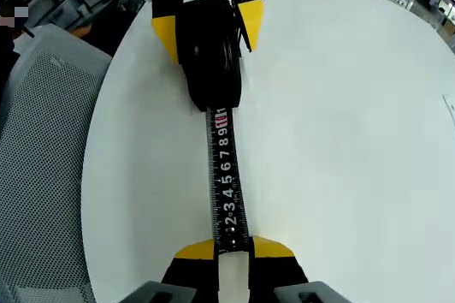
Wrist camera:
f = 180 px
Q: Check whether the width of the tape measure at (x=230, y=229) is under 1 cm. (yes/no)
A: No.
